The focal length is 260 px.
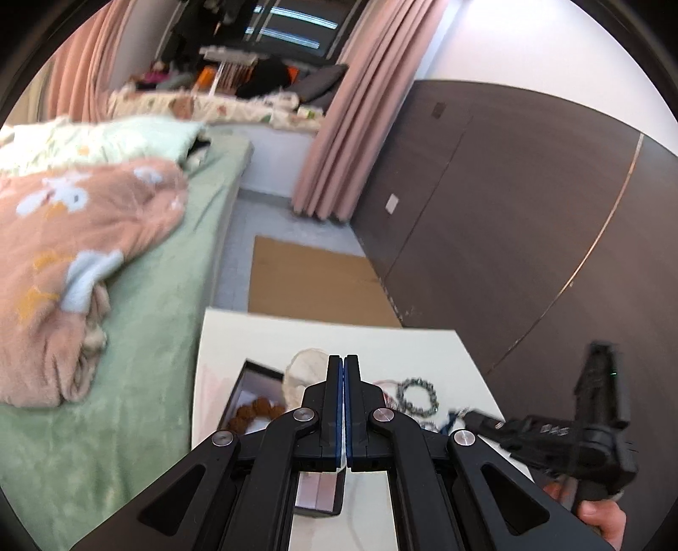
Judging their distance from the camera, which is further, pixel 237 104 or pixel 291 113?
pixel 291 113

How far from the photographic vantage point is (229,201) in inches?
26.83

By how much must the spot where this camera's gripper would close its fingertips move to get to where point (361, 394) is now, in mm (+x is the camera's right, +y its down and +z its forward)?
(8, 2, -39)

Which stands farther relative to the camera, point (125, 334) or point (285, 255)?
point (285, 255)

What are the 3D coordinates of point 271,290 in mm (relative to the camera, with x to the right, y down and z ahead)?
(-287, -18, 1058)

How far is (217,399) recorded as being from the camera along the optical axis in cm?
22.9

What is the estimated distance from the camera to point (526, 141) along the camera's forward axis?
2.045ft

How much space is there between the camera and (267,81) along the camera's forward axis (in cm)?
132.4

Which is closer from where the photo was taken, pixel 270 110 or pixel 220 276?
pixel 220 276

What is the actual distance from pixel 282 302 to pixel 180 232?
637mm

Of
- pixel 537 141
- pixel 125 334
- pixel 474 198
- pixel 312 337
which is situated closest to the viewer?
pixel 125 334

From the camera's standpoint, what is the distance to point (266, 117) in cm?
125.4

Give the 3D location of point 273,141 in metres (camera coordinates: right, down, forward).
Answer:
(-0.421, -0.950, 1.375)

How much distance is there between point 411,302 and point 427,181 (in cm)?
58.5

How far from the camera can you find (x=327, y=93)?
4.577ft

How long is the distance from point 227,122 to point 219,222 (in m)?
1.179

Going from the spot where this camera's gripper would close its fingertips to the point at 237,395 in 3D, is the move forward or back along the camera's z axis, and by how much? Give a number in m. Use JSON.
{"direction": "forward", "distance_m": 0.081}

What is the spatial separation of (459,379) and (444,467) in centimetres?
37.3

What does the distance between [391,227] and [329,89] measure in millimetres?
1109

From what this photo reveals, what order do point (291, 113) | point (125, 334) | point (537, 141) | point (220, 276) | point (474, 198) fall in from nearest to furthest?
point (125, 334)
point (537, 141)
point (474, 198)
point (220, 276)
point (291, 113)

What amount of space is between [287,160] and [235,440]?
1717 millimetres

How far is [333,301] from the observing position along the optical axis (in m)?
1.150

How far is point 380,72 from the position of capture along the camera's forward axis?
106.6cm

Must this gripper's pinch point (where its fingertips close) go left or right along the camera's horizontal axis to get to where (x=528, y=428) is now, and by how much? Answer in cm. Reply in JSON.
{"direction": "right", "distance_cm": 13.8}

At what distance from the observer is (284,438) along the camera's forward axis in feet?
0.220

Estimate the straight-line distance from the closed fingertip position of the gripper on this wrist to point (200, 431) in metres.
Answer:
0.175

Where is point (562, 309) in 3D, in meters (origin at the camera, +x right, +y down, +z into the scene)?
(0.606, 0.039, 0.526)
